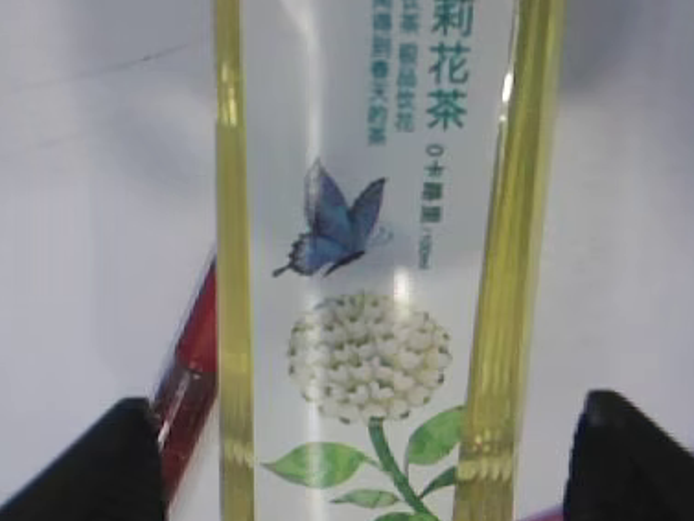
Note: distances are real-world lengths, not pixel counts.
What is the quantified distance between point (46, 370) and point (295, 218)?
118 millimetres

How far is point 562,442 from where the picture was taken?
229 millimetres

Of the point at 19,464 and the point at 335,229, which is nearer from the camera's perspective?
the point at 335,229

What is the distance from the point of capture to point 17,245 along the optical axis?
226 millimetres

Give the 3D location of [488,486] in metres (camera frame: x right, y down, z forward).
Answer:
(0.027, 0.042, 0.171)

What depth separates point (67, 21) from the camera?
0.204m

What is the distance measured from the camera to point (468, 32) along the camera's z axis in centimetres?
13.6

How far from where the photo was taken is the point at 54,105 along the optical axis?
0.212 meters

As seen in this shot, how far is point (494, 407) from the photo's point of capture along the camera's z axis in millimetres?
163

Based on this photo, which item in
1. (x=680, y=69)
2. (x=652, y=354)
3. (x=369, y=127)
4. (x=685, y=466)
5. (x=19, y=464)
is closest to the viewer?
(x=685, y=466)

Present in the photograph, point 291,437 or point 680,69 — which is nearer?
point 291,437

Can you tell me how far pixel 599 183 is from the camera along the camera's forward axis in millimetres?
204

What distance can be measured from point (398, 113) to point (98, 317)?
121 millimetres

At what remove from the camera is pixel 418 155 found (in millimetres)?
142

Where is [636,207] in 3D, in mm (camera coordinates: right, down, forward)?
(66, -12, 205)

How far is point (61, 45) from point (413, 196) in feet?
0.343

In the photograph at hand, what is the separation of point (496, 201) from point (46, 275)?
129mm

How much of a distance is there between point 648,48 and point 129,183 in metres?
0.122

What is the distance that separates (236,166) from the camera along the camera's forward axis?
151mm

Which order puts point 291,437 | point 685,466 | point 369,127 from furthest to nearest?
1. point 291,437
2. point 369,127
3. point 685,466

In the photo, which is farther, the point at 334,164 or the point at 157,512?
the point at 334,164

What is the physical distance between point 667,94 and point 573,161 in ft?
0.080

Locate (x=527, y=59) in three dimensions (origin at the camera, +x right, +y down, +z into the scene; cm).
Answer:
(2.8, -3.1, 14.0)
